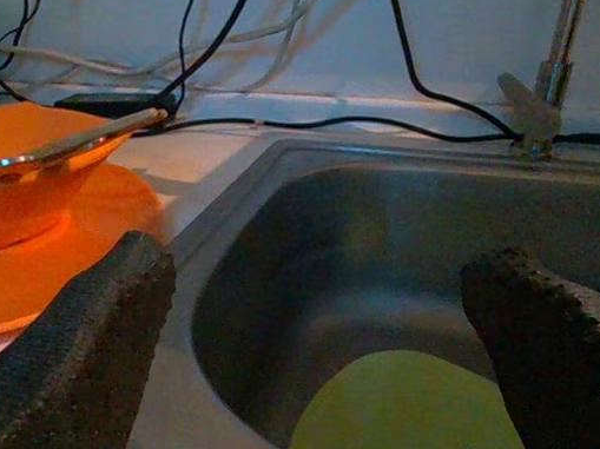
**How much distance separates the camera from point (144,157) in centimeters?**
46.0 cm.

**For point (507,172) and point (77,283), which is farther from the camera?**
Point (507,172).

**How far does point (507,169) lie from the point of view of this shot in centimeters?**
44.6 cm.

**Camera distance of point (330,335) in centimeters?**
46.8 cm.

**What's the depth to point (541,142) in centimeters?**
45.0 cm.

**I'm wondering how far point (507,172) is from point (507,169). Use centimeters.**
0.6 cm.

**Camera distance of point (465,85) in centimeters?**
49.4 cm.

